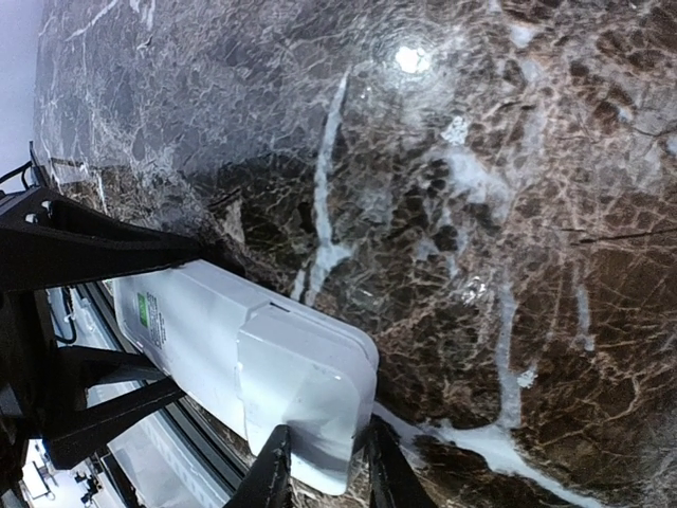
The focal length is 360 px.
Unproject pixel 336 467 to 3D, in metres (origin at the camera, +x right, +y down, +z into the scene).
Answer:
(0.002, 0.058, 0.088)

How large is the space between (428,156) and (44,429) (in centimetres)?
16.3

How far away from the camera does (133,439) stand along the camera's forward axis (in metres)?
0.328

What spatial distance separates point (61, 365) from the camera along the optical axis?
0.134m

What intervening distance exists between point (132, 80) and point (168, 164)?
6.1cm

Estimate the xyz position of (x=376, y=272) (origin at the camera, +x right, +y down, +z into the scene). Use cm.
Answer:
(1.2, 0.4, 8.8)

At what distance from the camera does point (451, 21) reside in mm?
62

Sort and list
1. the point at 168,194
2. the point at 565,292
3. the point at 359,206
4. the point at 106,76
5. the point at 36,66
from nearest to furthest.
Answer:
the point at 565,292 < the point at 359,206 < the point at 168,194 < the point at 106,76 < the point at 36,66

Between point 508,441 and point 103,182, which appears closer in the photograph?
point 508,441

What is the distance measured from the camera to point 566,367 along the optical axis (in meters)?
0.062

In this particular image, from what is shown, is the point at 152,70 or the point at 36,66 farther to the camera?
the point at 36,66

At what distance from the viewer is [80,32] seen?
209mm

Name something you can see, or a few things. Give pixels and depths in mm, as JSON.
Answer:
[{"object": "dark marbled table", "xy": [508, 212], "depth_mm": 65}]

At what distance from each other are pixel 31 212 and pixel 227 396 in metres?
0.097

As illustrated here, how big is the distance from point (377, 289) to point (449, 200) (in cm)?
2.9

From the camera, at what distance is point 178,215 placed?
14.3cm

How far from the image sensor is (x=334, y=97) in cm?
8.4

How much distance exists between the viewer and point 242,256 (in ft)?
0.395
